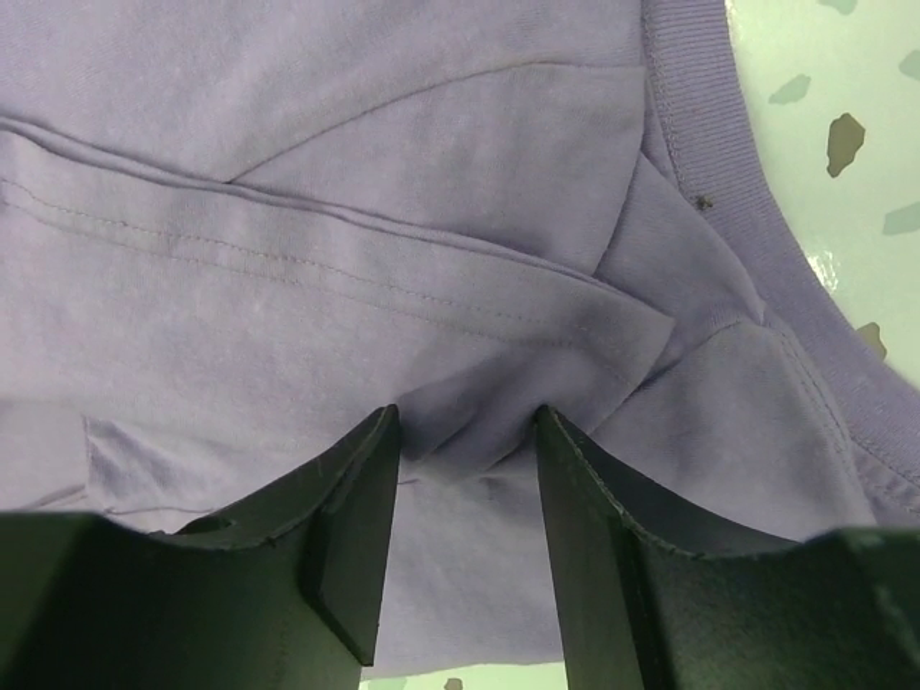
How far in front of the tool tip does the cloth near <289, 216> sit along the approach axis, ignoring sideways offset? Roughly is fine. 0.03 m more.
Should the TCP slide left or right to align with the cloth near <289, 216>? Confirmed: left.
